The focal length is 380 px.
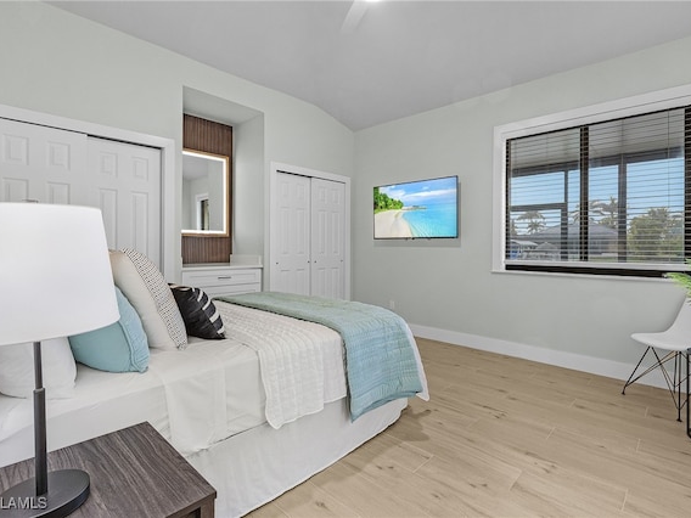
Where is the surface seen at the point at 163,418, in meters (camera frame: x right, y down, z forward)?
(-0.64, 0.56, 1.36)

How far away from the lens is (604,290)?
126 inches

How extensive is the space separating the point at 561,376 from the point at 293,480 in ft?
8.20

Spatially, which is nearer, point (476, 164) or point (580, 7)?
point (580, 7)

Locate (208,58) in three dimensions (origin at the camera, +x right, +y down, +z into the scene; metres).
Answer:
(-1.27, -1.87, 3.60)

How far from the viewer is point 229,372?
1.52 m

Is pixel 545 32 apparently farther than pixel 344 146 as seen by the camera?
No

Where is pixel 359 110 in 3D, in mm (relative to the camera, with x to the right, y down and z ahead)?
(173, -1810, 4645)

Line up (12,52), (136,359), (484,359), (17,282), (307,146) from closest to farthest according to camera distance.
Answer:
(17,282) < (136,359) < (12,52) < (484,359) < (307,146)

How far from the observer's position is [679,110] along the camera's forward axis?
9.47ft

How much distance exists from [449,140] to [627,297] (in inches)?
89.5

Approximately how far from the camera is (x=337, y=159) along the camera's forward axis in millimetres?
4975

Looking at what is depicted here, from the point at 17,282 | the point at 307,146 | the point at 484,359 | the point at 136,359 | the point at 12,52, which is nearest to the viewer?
the point at 17,282

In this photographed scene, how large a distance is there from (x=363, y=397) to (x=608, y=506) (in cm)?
113

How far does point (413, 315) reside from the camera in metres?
4.58

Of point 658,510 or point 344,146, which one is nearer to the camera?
point 658,510

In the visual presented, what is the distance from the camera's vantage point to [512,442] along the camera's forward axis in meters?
2.12

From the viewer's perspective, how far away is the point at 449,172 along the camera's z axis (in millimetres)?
4197

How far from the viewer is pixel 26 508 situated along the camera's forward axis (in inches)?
30.0

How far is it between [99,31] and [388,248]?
347 cm

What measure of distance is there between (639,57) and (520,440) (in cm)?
309

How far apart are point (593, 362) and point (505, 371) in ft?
2.46

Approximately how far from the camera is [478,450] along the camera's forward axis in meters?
2.04
